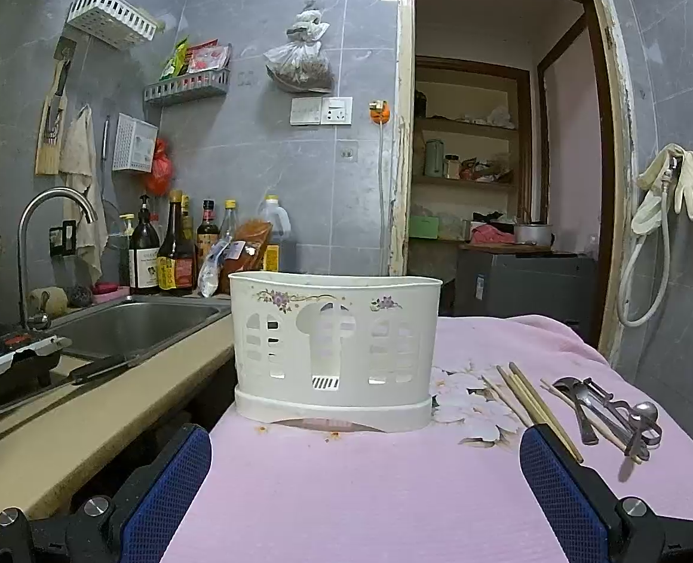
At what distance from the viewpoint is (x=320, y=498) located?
208 millimetres

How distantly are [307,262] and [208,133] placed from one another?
509 mm

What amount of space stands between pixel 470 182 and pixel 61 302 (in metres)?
2.15

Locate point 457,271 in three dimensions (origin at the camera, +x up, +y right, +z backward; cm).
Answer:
(5.7, 53.9, -172.8)

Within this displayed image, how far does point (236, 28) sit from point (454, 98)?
5.377ft

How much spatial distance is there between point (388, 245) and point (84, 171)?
0.81 meters

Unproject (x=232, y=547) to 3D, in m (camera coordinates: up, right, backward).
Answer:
(-0.146, -0.066, -0.158)

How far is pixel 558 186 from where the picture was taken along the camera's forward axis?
170.8cm

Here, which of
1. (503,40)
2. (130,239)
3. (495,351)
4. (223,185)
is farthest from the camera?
(503,40)

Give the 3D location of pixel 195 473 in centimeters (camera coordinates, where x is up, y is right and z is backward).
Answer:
(-5.4, -4.5, -9.0)

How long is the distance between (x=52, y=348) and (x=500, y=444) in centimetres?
45.7

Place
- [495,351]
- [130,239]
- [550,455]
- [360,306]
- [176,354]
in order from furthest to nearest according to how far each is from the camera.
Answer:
[130,239] > [495,351] > [176,354] > [360,306] > [550,455]

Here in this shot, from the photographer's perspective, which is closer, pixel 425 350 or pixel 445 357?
pixel 425 350

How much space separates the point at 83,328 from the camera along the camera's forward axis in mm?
626

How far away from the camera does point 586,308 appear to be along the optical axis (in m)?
1.28

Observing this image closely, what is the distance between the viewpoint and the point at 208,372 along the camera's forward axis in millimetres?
426

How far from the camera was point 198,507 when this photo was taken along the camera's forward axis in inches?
7.38

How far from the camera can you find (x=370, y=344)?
11.45 inches

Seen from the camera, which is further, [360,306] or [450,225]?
[450,225]

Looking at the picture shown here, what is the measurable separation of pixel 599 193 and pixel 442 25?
1.53 metres

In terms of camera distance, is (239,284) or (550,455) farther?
(239,284)

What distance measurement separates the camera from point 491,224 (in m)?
2.04

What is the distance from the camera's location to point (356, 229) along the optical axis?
3.233ft
